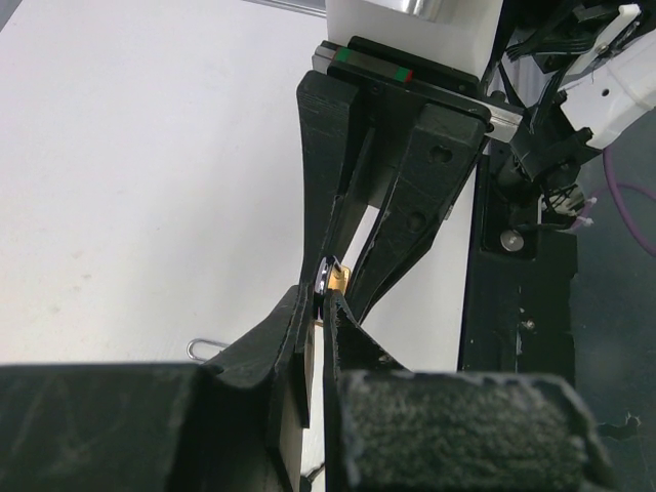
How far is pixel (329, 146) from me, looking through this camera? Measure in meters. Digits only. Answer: 0.158
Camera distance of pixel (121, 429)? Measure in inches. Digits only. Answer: 1.2
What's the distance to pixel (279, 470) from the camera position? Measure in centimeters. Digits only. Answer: 7.3
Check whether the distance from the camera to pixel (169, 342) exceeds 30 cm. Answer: Yep.
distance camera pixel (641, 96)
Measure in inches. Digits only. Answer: 13.9
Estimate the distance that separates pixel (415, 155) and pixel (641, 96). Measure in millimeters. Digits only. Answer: 337
